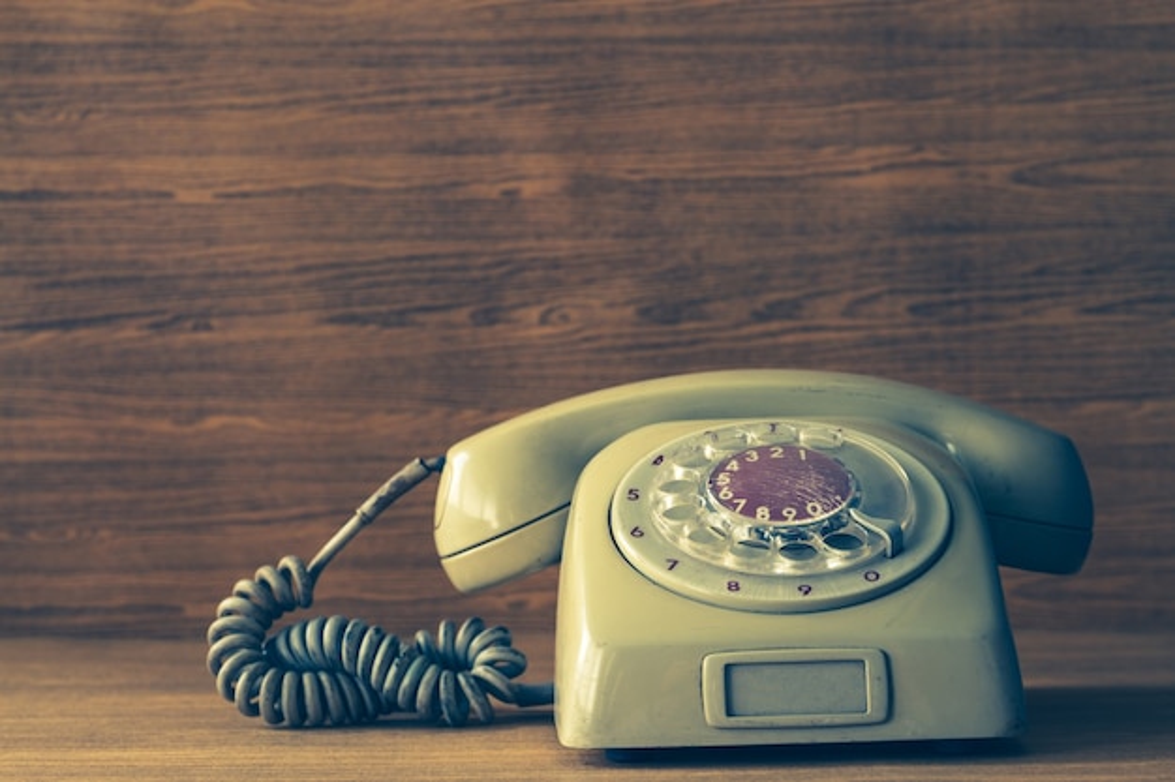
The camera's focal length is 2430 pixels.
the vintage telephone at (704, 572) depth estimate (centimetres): 81
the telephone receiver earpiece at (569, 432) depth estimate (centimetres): 93
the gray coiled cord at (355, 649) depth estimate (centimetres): 89
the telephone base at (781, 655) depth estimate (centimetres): 79
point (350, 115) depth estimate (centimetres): 112
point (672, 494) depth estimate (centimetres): 86
